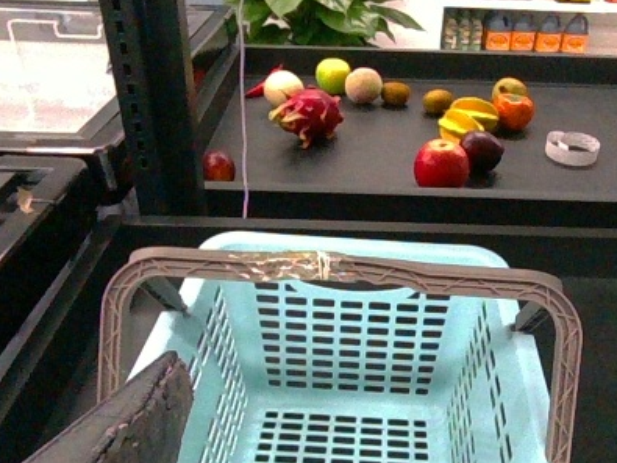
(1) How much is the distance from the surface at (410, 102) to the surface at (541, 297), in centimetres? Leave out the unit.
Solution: 118.0
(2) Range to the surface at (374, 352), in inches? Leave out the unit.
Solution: 25.9
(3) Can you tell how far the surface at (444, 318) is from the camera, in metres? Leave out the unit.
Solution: 0.623
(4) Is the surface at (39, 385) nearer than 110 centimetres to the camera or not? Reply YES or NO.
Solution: YES
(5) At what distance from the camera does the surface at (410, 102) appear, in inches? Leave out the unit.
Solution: 58.3
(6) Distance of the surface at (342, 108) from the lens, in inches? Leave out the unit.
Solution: 57.2
